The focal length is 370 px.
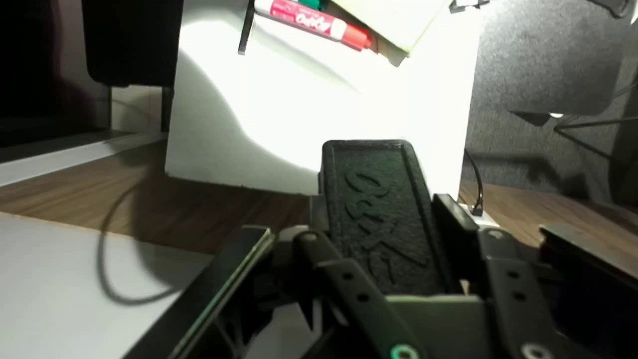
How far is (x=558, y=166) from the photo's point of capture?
1304mm

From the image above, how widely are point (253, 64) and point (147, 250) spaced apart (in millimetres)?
355

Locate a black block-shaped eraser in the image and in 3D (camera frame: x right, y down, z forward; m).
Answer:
(383, 194), at (0.029, 0.007, 0.163)

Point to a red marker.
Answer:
[309, 20]

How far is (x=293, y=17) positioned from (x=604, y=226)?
1.121 meters

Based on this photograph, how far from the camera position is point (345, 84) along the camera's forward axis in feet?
1.195

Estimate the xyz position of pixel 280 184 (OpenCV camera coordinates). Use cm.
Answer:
(-3.9, 0.5, 37.5)

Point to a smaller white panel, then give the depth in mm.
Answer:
(209, 144), 386 mm

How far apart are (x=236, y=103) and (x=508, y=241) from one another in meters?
0.315

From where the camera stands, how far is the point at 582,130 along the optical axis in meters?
1.261

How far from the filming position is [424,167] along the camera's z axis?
351mm

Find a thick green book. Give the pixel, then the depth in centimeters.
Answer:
(394,15), 32.5 centimeters

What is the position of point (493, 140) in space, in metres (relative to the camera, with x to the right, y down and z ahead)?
(0.623, -0.139, 1.309)

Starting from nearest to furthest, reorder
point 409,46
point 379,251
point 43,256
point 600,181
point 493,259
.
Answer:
1. point 493,259
2. point 379,251
3. point 409,46
4. point 43,256
5. point 600,181

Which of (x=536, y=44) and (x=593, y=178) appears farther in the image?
(x=593, y=178)

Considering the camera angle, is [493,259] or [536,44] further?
[536,44]

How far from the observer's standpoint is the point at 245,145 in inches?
14.98

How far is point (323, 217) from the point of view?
140 millimetres

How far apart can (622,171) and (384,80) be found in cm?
136.1

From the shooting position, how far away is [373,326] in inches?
2.94

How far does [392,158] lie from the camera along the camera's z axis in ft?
0.592
